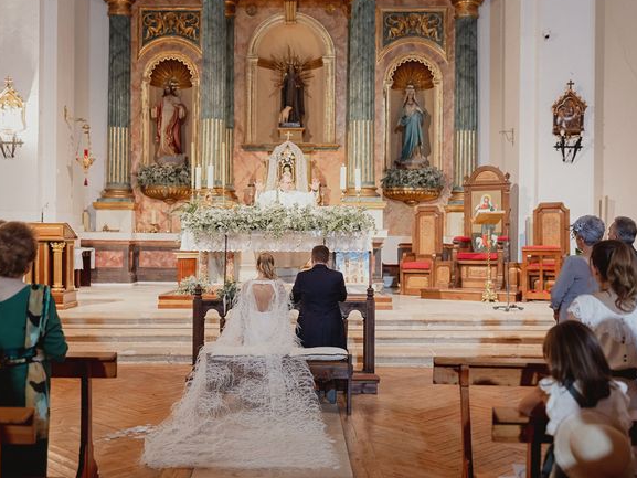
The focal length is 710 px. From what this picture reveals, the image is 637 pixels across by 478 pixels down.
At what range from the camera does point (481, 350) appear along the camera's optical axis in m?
7.84

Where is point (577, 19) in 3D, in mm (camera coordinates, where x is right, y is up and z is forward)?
(4270, 3618, 11724)

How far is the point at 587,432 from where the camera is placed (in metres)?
2.43

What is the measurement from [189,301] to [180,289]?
382 millimetres

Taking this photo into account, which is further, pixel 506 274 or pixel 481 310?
pixel 506 274

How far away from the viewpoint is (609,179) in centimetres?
1121

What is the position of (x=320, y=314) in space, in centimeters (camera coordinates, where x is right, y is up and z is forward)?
(2, -59, 559)

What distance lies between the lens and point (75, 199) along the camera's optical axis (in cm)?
1306

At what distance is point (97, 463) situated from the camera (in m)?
4.24

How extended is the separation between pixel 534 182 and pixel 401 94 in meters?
4.15

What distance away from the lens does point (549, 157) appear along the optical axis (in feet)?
38.6

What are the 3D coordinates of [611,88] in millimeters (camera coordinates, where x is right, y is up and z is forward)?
(4567, 2345, 11143)

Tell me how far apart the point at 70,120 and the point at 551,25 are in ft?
27.5

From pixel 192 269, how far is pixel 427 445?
7.39 metres

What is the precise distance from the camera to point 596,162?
11.6m

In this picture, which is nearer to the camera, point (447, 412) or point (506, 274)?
point (447, 412)

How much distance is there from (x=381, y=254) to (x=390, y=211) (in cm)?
156

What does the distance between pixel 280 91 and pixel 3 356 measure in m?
12.5

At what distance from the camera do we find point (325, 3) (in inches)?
576

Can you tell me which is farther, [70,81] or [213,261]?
[70,81]

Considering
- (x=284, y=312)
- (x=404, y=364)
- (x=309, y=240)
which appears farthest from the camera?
(x=309, y=240)

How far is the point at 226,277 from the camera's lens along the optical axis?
969cm

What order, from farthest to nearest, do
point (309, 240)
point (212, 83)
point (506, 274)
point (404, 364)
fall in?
point (212, 83) > point (506, 274) > point (309, 240) > point (404, 364)
